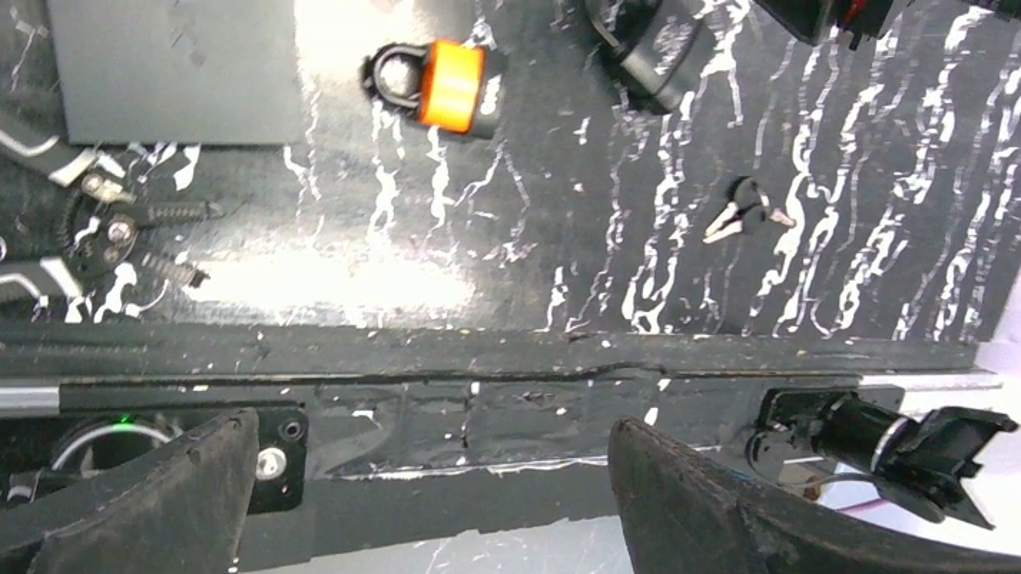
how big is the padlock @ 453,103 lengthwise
7.3 cm.
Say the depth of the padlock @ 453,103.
32.7 cm.
